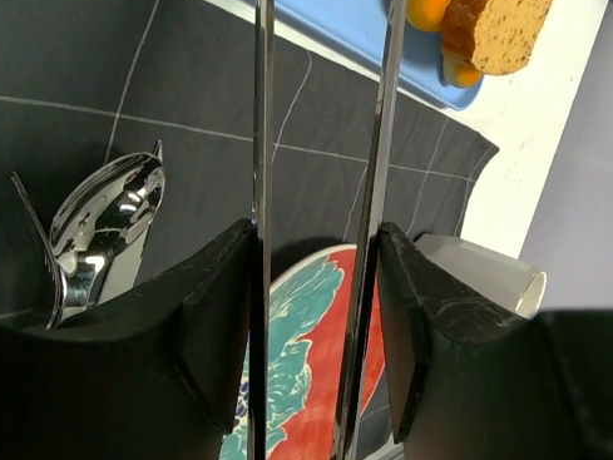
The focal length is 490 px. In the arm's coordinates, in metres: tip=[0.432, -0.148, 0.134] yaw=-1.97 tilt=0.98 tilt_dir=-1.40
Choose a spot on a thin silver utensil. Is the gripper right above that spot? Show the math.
Thin silver utensil: pixel (361, 318)
Spot straight below the gripper: (151, 161)
Offset right in the picture ≈ -0.009 m (measured in the arm's xy plane; from this camera angle, the point appears right of the landing spot)
Offset up in the picture ≈ -0.015 m
Picture right, in the arm's axes = (cos(yaw), sin(yaw)) = (cos(-1.97), sin(-1.97)) = (-0.389, -0.921)
Picture up, in the arm's axes = (-sin(yaw), cos(yaw)) = (0.921, -0.389)
Move = offset right * picture right + offset up * picture up = -0.009 * (-0.389, -0.921) + (-0.015) * (0.921, -0.389) = (-0.010, 0.014) m
New position = tip + move = (0.432, -0.148) + (-0.010, 0.014) = (0.422, -0.134) m
Length of the move = sqrt((-0.010)^2 + 0.014^2) = 0.017 m
Lined up (within 0.02 m)? 0.017 < 0.02, so yes
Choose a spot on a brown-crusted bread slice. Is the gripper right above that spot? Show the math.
Brown-crusted bread slice: pixel (495, 15)
Spot straight below the gripper: (151, 161)
Offset right in the picture ≈ 0.223 m
Offset up in the picture ≈ 0.041 m
Picture right, in the arm's axes = (cos(yaw), sin(yaw)) = (cos(-1.97), sin(-1.97)) = (-0.389, -0.921)
Picture up, in the arm's axes = (-sin(yaw), cos(yaw)) = (0.921, -0.389)
Move = offset right * picture right + offset up * picture up = 0.223 * (-0.389, -0.921) + 0.041 * (0.921, -0.389) = (-0.049, -0.221) m
New position = tip + move = (0.432, -0.148) + (-0.049, -0.221) = (0.383, -0.369) m
Length of the move = sqrt((-0.049)^2 + (-0.221)^2) = 0.226 m
Lined up (within 0.02 m)? 0.226 >= 0.02, so no
